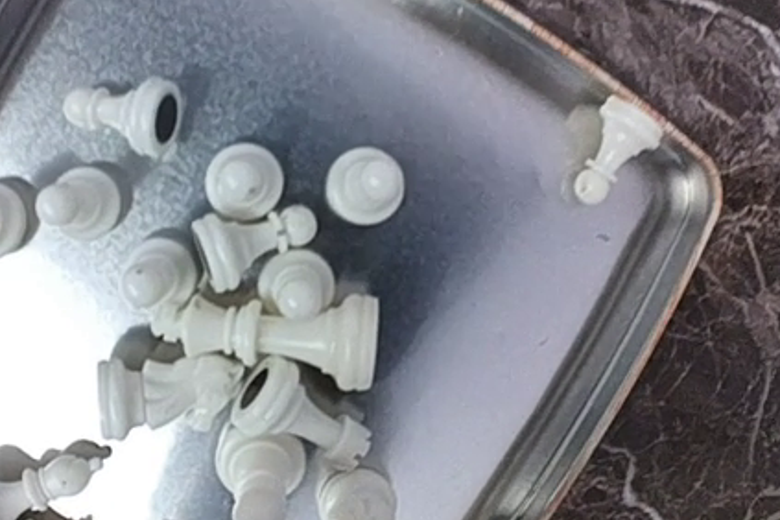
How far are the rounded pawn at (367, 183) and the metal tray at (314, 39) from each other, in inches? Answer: roughly 1.3 inches
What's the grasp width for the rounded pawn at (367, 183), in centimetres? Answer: Best guess: 1.6 centimetres.
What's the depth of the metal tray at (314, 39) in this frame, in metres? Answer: Depth: 0.130 metres.
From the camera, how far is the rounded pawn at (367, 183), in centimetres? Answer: The depth is 12.8 centimetres.
